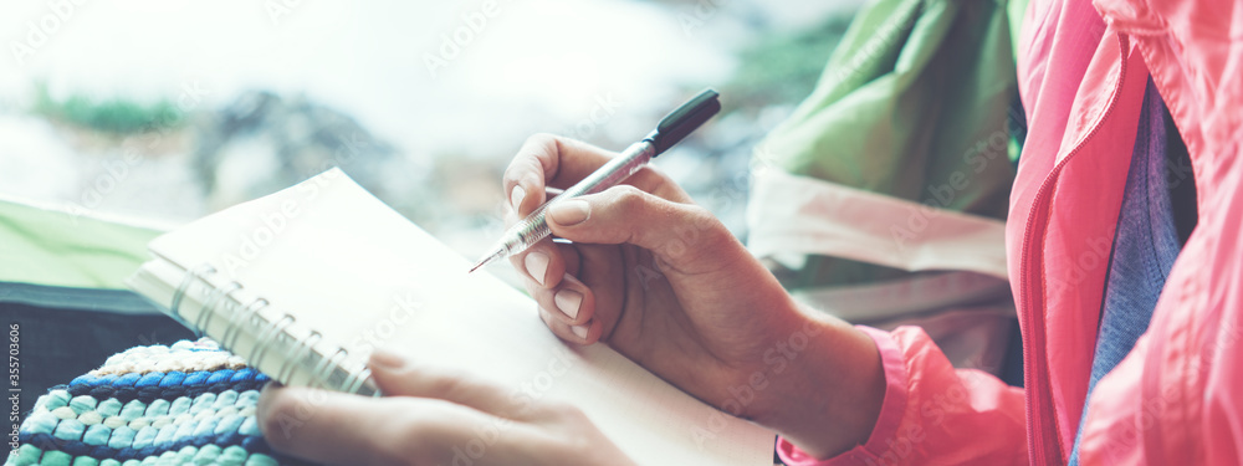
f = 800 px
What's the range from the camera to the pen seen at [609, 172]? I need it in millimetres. The camera is 372 mm from the pen seen at [609, 172].
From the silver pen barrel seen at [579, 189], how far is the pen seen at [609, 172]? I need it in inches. 0.8 in
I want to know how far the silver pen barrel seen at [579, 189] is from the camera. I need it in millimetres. It's about 357 mm away.
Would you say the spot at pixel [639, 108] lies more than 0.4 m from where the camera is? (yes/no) Yes
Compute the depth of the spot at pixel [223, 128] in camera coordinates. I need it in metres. The depth is 0.435 m.
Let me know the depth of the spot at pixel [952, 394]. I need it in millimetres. It's about 385 mm away.
